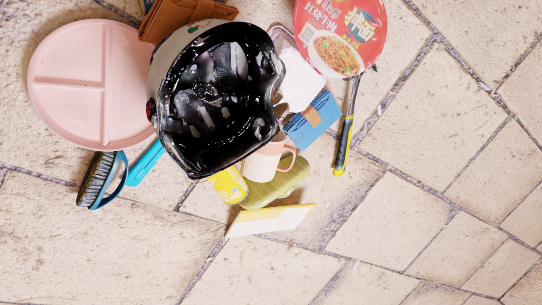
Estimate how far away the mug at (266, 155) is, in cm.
84.9
